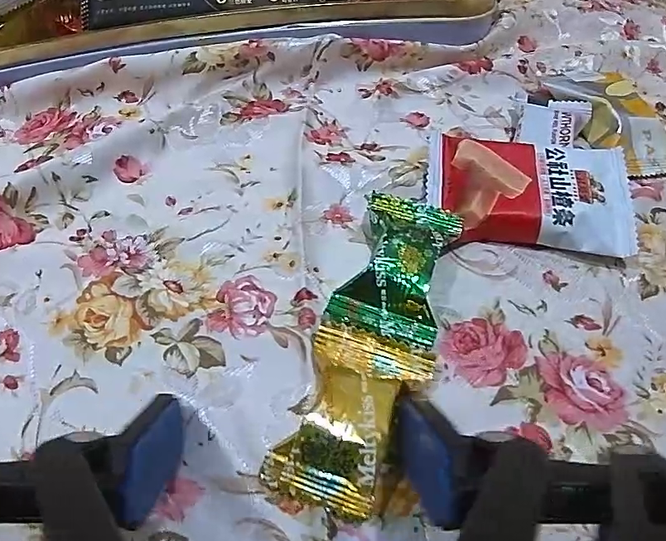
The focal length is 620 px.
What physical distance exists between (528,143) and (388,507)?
159 millimetres

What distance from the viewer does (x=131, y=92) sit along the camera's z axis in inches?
10.54

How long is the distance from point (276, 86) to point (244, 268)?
112mm

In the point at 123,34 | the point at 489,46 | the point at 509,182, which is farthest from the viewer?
the point at 489,46

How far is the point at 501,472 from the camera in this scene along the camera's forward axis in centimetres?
9.0

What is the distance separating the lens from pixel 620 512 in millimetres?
74

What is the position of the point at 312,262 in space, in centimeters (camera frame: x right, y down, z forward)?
(-0.7, -0.3, 20.6)

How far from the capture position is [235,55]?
0.270 m

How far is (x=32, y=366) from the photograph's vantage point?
170mm

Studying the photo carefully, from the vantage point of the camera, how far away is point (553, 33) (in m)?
0.323

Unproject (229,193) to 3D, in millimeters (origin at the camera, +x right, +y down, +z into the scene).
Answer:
(-39, -29, 229)

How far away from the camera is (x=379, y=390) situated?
15.9 cm

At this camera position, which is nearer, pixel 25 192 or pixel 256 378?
pixel 256 378

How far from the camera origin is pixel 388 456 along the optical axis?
15.0 cm

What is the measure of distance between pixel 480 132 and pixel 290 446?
174 mm

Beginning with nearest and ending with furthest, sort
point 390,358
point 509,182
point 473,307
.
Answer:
1. point 390,358
2. point 473,307
3. point 509,182

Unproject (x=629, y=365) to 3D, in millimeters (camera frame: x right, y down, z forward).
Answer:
(96, 31, 181)

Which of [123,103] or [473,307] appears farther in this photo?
[123,103]

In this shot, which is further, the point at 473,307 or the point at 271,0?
the point at 271,0

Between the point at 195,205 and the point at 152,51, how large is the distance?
3.75 inches

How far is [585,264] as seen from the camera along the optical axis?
0.210 metres

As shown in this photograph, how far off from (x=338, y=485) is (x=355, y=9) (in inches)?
8.76

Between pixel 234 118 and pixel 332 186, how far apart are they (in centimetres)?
6.2
